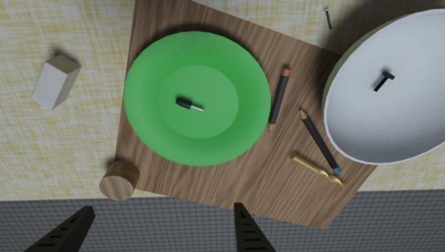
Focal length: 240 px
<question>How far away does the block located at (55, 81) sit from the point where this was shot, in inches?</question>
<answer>about 10.4 inches</answer>
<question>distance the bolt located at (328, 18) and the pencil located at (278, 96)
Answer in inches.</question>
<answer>about 4.1 inches</answer>
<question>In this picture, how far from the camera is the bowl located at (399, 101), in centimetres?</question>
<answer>about 31.4 centimetres</answer>
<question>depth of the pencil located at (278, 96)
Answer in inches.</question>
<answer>about 11.9 inches</answer>
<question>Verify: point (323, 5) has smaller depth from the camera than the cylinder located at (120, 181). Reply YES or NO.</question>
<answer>YES</answer>
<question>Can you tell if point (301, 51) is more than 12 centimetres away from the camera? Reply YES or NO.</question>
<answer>YES</answer>
